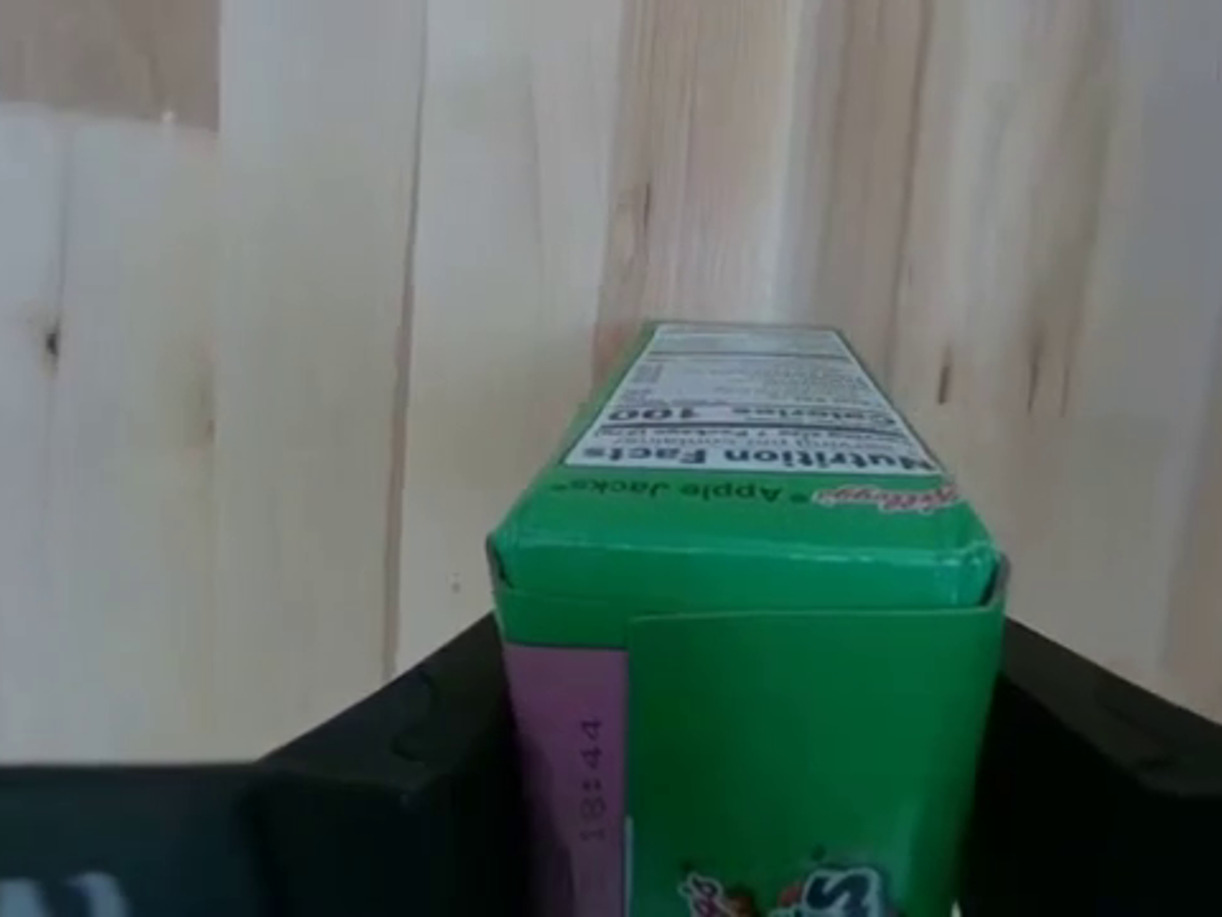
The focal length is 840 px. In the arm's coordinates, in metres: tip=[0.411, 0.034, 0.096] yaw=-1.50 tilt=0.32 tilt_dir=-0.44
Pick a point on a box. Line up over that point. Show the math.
Box: at (747, 571)
Spot straight below the gripper: (734, 606)
Error right in the image ~ -0.011 m
Error up in the image ~ 0.015 m
Image right, in the arm's axes = (cos(yaw), sin(yaw)) = (cos(-1.50), sin(-1.50)) = (0.071, -0.997)
Image up, in the arm's axes = (-sin(yaw), cos(yaw)) = (0.997, 0.071)
Move = error right * image right + error up * image up = -0.011 * (0.071, -0.997) + 0.015 * (0.997, 0.071) = (0.014, 0.012) m
Goal = tip + move = (0.411, 0.034) + (0.014, 0.012) = (0.425, 0.046) m
Distance to move = sqrt(0.014**2 + 0.012**2) = 0.018 m
Already lined up (within 0.02 m)? 0.018 < 0.02, so yes
